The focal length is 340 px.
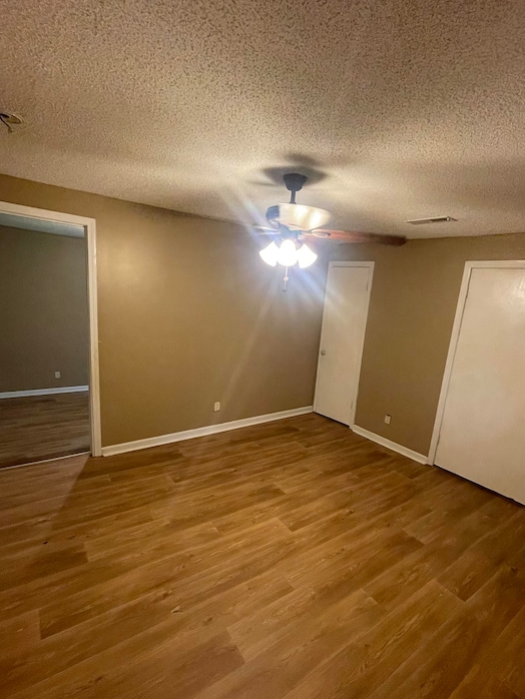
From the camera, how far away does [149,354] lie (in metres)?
3.47

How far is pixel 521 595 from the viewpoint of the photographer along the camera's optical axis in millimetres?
1915

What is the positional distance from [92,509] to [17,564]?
0.56 metres

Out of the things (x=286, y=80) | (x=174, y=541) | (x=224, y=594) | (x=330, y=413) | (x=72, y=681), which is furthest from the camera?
(x=330, y=413)

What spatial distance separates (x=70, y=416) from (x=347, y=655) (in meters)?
4.11

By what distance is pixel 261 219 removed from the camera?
356cm

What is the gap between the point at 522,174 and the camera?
1.66 metres

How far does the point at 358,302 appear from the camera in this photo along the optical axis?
14.0 feet

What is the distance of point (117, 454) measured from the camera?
3407 millimetres

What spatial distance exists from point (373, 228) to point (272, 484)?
2665 millimetres

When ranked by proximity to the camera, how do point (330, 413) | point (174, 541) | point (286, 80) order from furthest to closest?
point (330, 413)
point (174, 541)
point (286, 80)

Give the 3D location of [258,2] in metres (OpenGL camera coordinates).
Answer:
(0.00, 0.85, -0.88)

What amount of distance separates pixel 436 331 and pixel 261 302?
1.98 m

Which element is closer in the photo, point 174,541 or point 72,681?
point 72,681

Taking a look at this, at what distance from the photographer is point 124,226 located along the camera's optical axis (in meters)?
3.19

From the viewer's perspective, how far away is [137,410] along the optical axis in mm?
3489

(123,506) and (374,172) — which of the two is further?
(123,506)

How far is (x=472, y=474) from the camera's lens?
3165 millimetres

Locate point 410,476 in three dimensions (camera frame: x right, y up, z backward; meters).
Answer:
(1.51, -1.30, -3.25)

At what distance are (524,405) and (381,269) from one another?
6.78ft

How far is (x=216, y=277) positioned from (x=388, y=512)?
283cm

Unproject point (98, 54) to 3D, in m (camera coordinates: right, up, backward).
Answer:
(-0.51, 0.92, -1.16)

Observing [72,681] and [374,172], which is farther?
[374,172]
